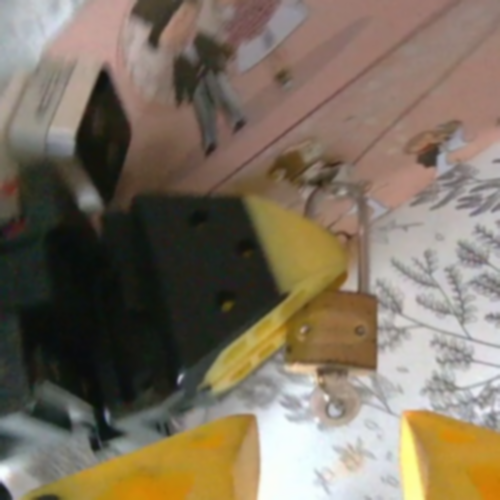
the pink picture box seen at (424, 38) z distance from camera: 6.3 in
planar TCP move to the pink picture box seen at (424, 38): right by 1.2 in, up by 2.5 in
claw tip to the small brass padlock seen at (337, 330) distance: 2.7 in
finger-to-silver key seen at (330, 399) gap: 2.7 in
